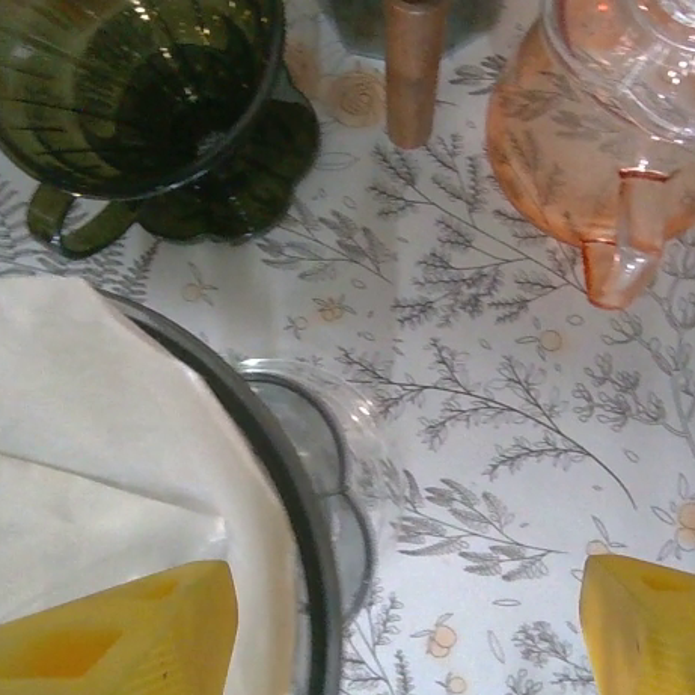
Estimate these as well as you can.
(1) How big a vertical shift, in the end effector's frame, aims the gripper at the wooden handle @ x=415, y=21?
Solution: 9 centimetres up
